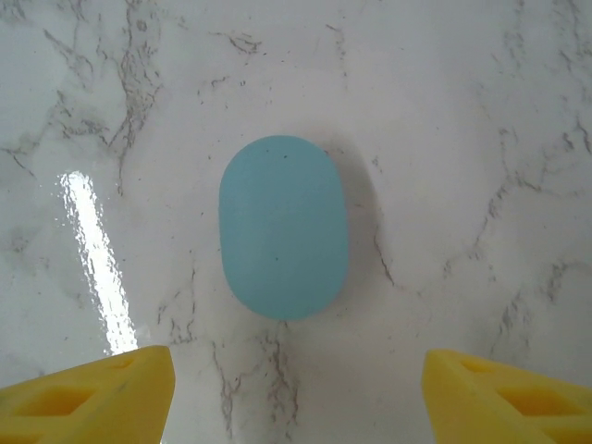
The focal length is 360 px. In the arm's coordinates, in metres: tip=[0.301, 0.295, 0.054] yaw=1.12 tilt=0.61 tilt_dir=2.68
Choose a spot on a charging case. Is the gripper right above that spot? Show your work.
Charging case: pixel (283, 227)
Where the gripper would land: (300, 336)
Offset right in the image ≈ -0.005 m
Offset up in the image ≈ 0.036 m
Image right, in the arm's axes = (cos(yaw), sin(yaw)) = (cos(1.12), sin(1.12)) = (0.436, 0.900)
Image up, in the arm's axes = (-sin(yaw), cos(yaw)) = (-0.900, 0.436)
Move = offset right × image right + offset up × image up = -0.005 × (0.436, 0.900) + 0.036 × (-0.900, 0.436) = (-0.035, 0.011) m
Goal = tip + move = (0.301, 0.295) + (-0.035, 0.011) = (0.266, 0.306) m
Length of the move = √((-0.035)² + 0.011²) = 0.037 m
Lined up (within 0.02 m)? 0.037 ≥ 0.02, so no
